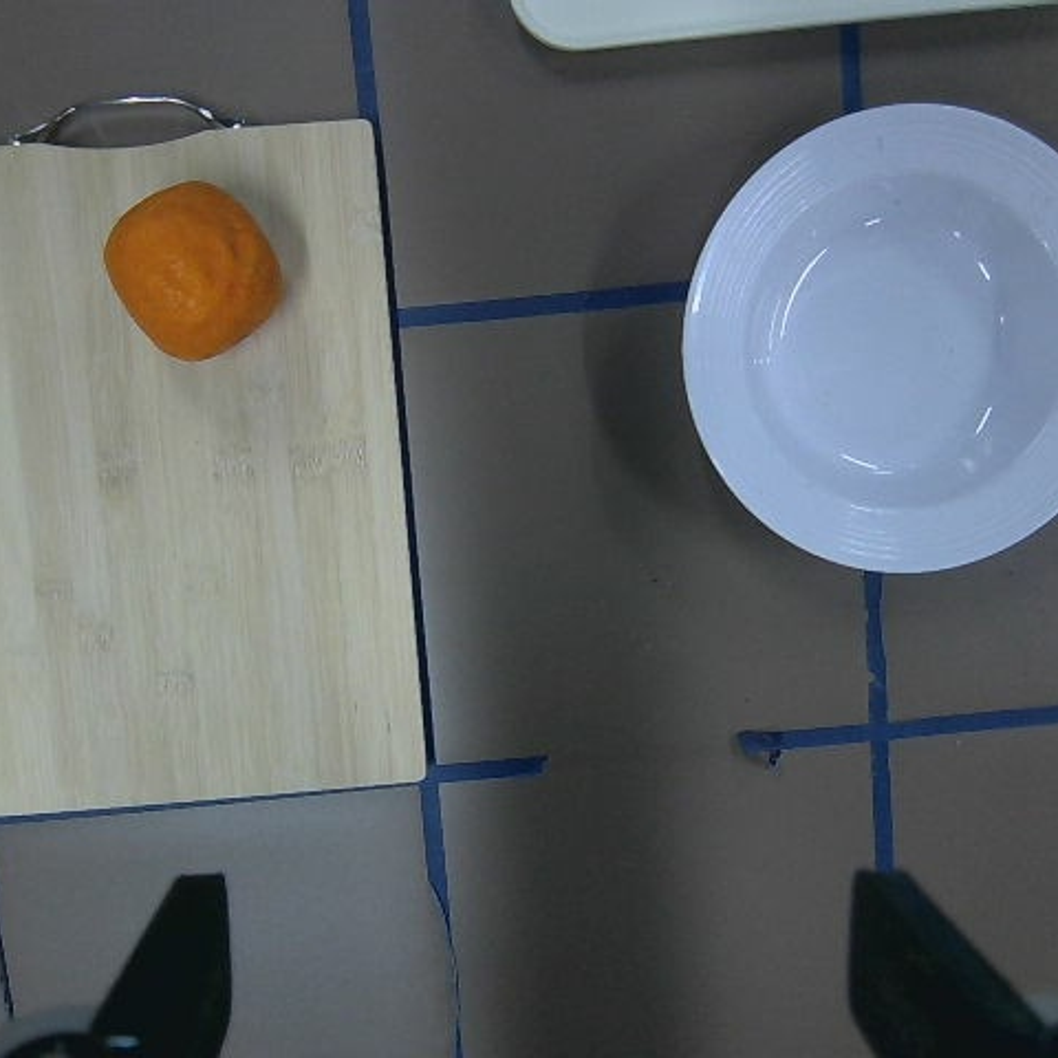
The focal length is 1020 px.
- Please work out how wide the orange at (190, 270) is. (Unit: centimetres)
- 7.0 cm
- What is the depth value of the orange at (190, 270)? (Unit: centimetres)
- 42.8 cm
